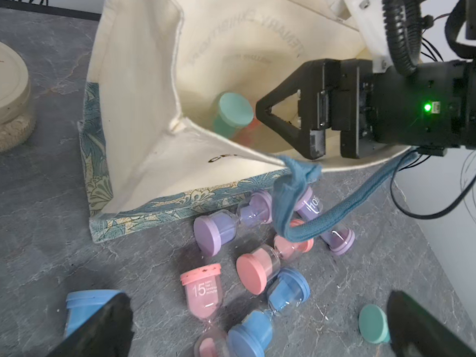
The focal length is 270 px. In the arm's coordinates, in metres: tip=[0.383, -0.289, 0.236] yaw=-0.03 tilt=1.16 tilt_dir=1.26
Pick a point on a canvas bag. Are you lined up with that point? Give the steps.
Canvas bag: pixel (218, 15)
Going straight down, the gripper lands at: (129, 330)
Offset right in the image ≈ -0.010 m, ignoring height (the point only appears right of the landing spot because of the viewpoint)
Offset up in the image ≈ 0.228 m
Image right, in the arm's axes = (cos(yaw), sin(yaw)) = (cos(-0.03), sin(-0.03)) = (1.000, -0.030)
Image up, in the arm's axes = (-sin(yaw), cos(yaw)) = (0.030, 1.000)
Move = offset right × image right + offset up × image up = -0.010 × (1.000, -0.030) + 0.228 × (0.030, 1.000) = (-0.003, 0.228) m
Goal = tip + move = (0.383, -0.289) + (-0.003, 0.228) = (0.380, -0.061) m
Distance to move = √((-0.003)² + 0.228²) = 0.228 m
Lined up (within 0.02 m)? 0.228 ≥ 0.02, so no
